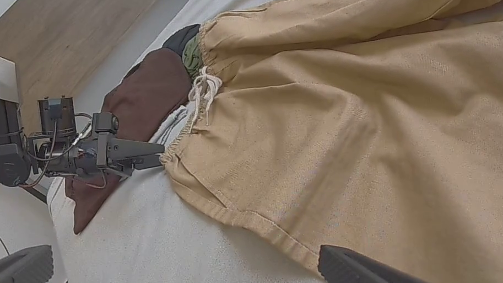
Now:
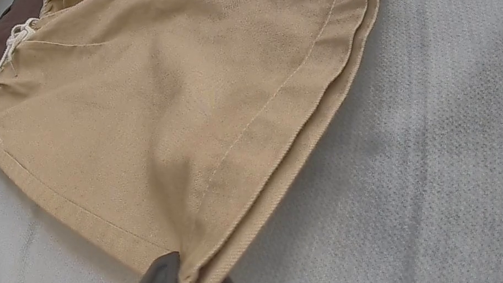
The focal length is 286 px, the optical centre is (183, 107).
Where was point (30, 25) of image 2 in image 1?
[182, 108]
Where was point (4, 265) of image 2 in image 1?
out of view
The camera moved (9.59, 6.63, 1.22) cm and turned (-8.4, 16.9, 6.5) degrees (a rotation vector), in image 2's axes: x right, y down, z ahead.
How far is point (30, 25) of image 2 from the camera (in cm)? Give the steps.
Match in image 1: (182, 108)
Lens distortion: too large to triangulate
Estimated depth ≈ 36.6 cm
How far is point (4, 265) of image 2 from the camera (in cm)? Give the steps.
Match in image 1: out of view, so can't triangulate
Estimated depth ≈ 22.5 cm
